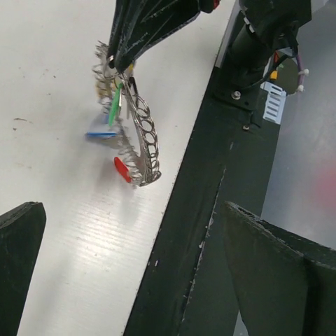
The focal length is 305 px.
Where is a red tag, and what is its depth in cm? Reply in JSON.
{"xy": [121, 169], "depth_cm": 41.1}
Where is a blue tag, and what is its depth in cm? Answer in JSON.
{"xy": [101, 134], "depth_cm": 42.4}
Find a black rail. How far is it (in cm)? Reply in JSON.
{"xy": [189, 210], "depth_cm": 41.1}
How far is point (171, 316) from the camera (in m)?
0.37
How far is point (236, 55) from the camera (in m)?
0.46
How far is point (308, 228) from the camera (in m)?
0.42
